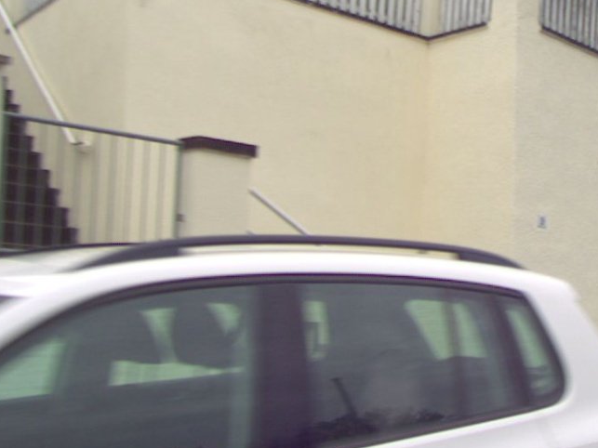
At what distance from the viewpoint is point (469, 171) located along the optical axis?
919 cm

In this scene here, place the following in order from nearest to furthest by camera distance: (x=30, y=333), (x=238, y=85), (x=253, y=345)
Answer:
(x=30, y=333) < (x=253, y=345) < (x=238, y=85)

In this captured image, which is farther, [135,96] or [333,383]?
[135,96]

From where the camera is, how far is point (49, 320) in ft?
7.08

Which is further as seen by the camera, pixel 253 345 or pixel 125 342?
pixel 253 345

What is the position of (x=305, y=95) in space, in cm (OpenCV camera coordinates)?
(8, -117, 888)

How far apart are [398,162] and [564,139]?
1.70m

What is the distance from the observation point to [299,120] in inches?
347

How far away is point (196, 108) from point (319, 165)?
1.35 m

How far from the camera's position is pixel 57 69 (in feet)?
30.6

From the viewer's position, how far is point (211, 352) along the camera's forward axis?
2.28 meters

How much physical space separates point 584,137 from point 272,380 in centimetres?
713

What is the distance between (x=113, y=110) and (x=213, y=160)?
1.76 meters

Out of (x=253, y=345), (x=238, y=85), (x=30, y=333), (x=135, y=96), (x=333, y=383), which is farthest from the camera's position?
(x=238, y=85)

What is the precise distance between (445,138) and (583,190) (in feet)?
5.03

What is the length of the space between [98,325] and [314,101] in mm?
6947

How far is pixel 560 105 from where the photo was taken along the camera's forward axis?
917 cm

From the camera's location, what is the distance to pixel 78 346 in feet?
7.28

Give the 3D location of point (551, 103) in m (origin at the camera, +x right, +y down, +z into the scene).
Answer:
(2.52, -1.16, 9.06)

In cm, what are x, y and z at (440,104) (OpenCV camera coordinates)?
(149, -120, 967)

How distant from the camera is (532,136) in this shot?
8844mm

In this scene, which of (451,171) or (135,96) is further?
(451,171)

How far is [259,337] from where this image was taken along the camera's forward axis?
242 cm
